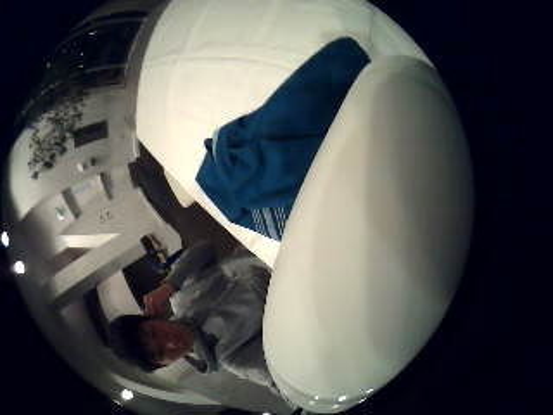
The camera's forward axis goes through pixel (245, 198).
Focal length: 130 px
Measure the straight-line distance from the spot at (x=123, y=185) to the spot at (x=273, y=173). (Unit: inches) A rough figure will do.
~153 inches
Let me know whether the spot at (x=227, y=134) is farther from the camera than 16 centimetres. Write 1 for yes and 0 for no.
1
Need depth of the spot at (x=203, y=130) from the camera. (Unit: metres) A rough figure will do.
Close to 0.29 metres.
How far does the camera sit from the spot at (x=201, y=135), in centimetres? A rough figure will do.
That's 30 centimetres.
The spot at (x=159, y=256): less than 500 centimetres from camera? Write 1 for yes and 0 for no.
1
